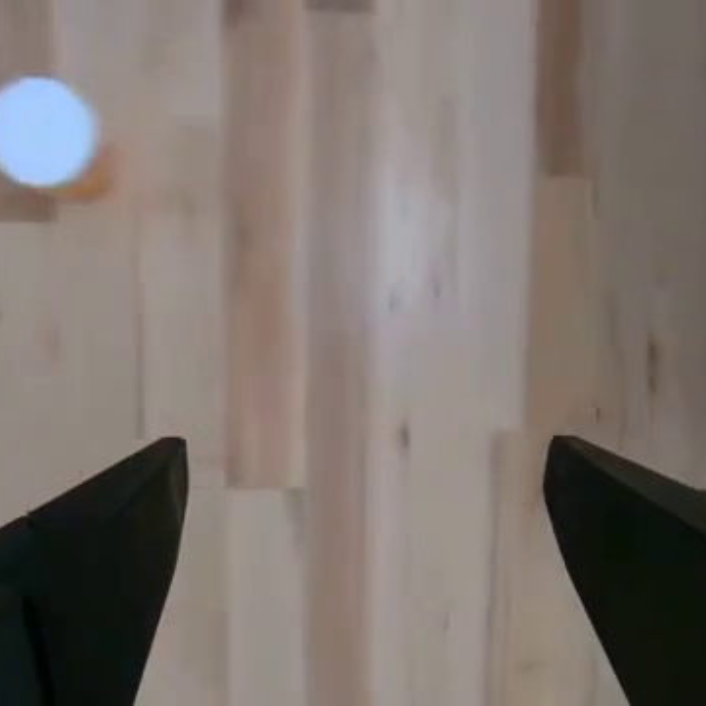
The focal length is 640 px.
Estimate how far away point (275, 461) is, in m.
0.361
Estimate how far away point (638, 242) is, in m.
0.376
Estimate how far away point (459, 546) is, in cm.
38.3
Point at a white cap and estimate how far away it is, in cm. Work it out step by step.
Location: (38, 126)
Opposite edges: (4, 173), (75, 92)
Size in the image = √((75 − 4)² + (173 − 92)²) = 108 px
Real size ≈ 4.5 cm
Distance = focal length × real size ÷ size in the image = 640 × 4.5 ÷ 108 = 26.7 cm
